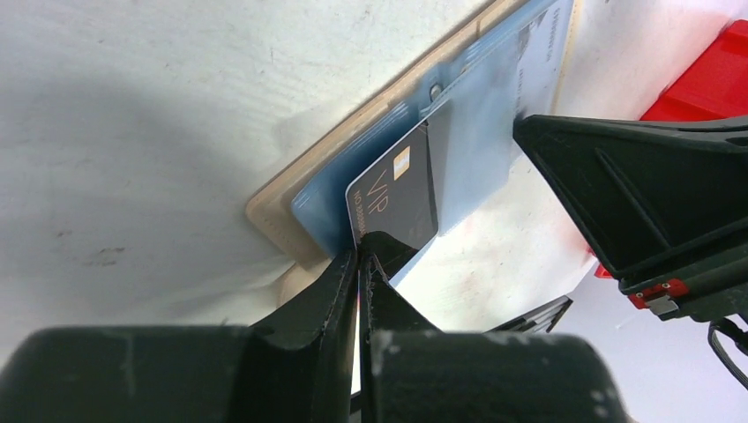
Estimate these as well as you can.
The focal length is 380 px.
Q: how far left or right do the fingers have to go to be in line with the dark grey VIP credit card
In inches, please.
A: 0.5 inches right or so.
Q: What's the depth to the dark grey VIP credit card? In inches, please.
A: It's 5.8 inches away.
